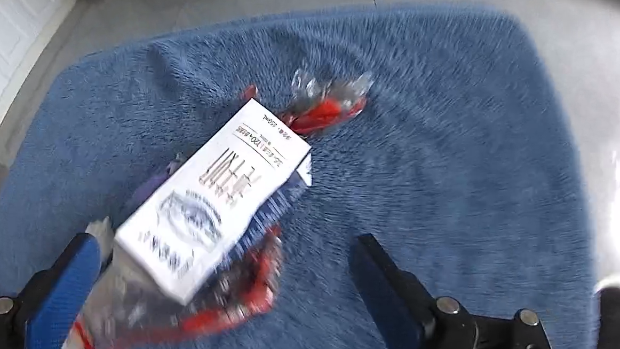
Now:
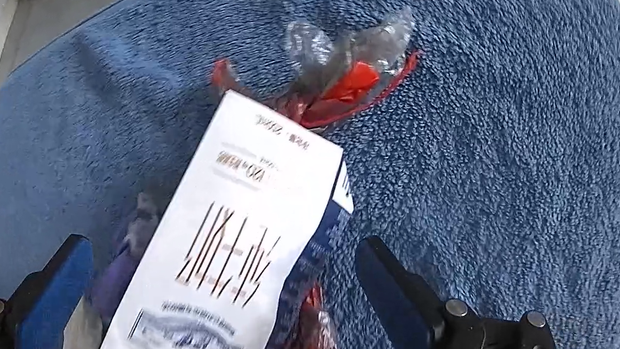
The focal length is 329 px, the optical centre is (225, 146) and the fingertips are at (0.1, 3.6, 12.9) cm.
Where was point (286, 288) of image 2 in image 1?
[257, 212]
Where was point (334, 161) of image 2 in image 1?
[303, 150]
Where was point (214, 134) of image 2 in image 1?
[237, 118]
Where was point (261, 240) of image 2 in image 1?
[250, 174]
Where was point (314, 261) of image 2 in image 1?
[278, 204]
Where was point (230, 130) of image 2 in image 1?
[247, 117]
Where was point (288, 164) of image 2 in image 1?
[275, 143]
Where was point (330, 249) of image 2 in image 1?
[290, 202]
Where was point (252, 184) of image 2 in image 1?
[252, 146]
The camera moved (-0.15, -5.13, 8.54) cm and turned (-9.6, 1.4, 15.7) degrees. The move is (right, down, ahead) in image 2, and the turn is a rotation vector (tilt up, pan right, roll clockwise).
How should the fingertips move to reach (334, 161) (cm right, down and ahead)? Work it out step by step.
Match in image 1: (303, 150)
Lens distortion: small
Corrected for the turn = (303, 150) rotated by (9.6, -1.4, -15.7) degrees = (286, 75)
Disparity in y = 75 - 161 = -86 px
Pixels from centre = 75 - 146 = -71 px
Depth = (focal length * move down - pixels from centre * move ahead) / disparity = (329 * (-5.13) - (-71) * 8.54) / (-86) = (-1687.77 - (-606.34)) / (-86) = -1081.43 / (-86) = 12.6 cm
Right of the camera ≈ 4.4 cm
Down from the camera ≈ 0.6 cm
From the fingertips = (right, down, depth) - fingertips = (4.4, 0.6, 12.6) - (0.1, 3.6, 12.9) = (4.3, -3.0, -0.3) cm
If I closed now, would that point be between the fingertips? no
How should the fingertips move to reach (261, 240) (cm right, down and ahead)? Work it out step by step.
Match in image 1: (250, 174)
Lens distortion: small
Corrected for the turn = (250, 174) rotated by (9.6, -1.4, -15.7) degrees = (241, 113)
Disparity in y = 113 - 240 = -127 px
Pixels from centre = 113 - 146 = -33 px
Depth = (focal length * move down - pixels from centre * move ahead) / disparity = (329 * (-5.13) - (-33) * 8.54) / (-127) = (-1687.77 - (-281.82)) / (-127) = -1405.95 / (-127) = 11.1 cm
Right of the camera ≈ 1.3 cm
Down from the camera ≈ 3.3 cm
From the fingertips = (right, down, depth) - fingertips = (1.3, 3.3, 11.1) - (0.1, 3.6, 12.9) = (1.2, -0.3, -1.8) cm
If I closed now, would that point be between the fingertips? yes
